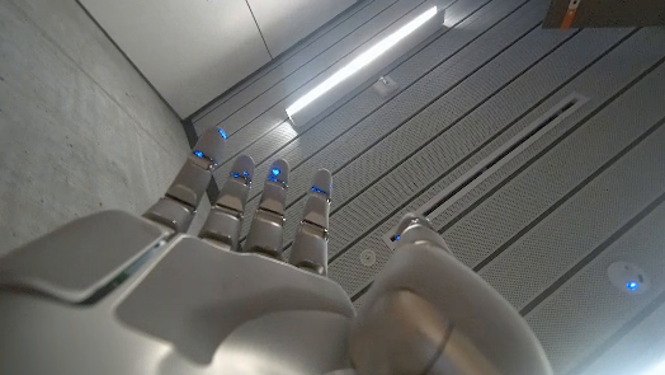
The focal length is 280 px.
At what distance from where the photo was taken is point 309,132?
72.92 inches

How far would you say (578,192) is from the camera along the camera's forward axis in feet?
4.142

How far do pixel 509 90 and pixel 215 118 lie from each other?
6.516 ft

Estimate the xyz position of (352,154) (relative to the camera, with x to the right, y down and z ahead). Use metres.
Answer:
(0.112, -0.181, 1.675)

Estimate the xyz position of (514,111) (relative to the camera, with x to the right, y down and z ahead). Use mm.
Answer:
(958, -372, 1544)

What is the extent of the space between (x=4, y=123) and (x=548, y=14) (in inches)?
90.63

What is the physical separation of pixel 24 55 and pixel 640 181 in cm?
228.6

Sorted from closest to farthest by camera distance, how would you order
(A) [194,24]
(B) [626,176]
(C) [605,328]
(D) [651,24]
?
(C) [605,328]
(B) [626,176]
(D) [651,24]
(A) [194,24]

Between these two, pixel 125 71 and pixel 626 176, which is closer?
pixel 626 176

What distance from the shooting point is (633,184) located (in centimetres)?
122.9

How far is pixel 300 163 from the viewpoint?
1.742m

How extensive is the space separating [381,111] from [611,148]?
1082 mm

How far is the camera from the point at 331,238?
4.720ft

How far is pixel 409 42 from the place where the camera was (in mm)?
1953

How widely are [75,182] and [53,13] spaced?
3.289 ft

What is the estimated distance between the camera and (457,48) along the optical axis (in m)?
1.890

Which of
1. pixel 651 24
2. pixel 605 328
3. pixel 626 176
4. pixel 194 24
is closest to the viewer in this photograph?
pixel 605 328

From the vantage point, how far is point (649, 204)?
3.890 ft

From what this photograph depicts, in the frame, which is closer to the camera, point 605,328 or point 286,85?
point 605,328

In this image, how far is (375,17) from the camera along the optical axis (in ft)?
7.566

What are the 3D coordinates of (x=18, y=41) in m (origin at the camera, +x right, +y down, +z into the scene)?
(-0.985, -0.423, 0.831)

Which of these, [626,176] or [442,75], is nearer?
[626,176]

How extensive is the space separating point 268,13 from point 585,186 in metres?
2.158
